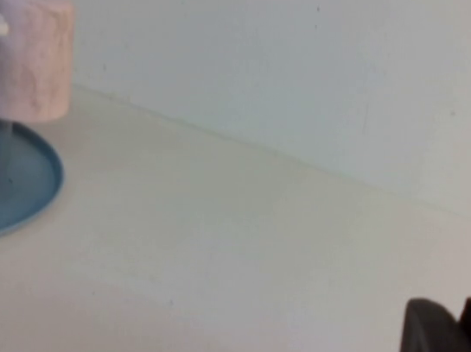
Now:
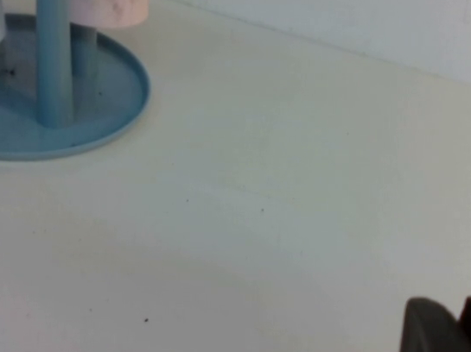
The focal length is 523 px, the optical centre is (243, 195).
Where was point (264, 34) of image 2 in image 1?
[180, 131]
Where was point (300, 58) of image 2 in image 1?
[213, 155]
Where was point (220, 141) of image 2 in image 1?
[130, 233]
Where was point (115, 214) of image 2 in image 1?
[12, 307]
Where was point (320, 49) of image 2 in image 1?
[232, 148]
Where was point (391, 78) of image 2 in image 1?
[295, 179]
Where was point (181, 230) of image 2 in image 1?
[81, 325]
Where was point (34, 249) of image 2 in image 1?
out of view
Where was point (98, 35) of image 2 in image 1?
[13, 124]
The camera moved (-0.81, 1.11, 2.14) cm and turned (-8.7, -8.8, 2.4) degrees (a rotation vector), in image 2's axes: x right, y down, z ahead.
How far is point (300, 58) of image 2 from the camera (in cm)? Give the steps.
Match in image 1: (213, 155)
Lens distortion: small
With the camera's turn undone = (213, 155) rotated by (8.7, 8.8, -2.4) degrees = (290, 73)
Shift in y = 73 - 58 = 15 px
Pixels from centre = 73 - 195 = -122 px
Depth = (focal length * move down - pixels from centre * move ahead) / shift = (523 * 1.11 - (-122) * 2.14) / 15 = (580.53 - (-261.08)) / 15 = 841.61 / 15 = 56.1 cm
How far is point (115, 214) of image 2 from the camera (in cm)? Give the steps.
Match in image 1: (12, 307)
Lens distortion: small
With the camera's turn undone = (12, 307) rotated by (8.7, 8.8, -2.4) degrees = (109, 229)
Shift in y = 229 - 214 = 15 px
Pixels from centre = 229 - 195 = 34 px
Depth = (focal length * move down - pixels from centre * move ahead) / shift = (523 * 1.11 - 34 * 2.14) / 15 = (580.53 - 72.76) / 15 = 507.77 / 15 = 33.9 cm
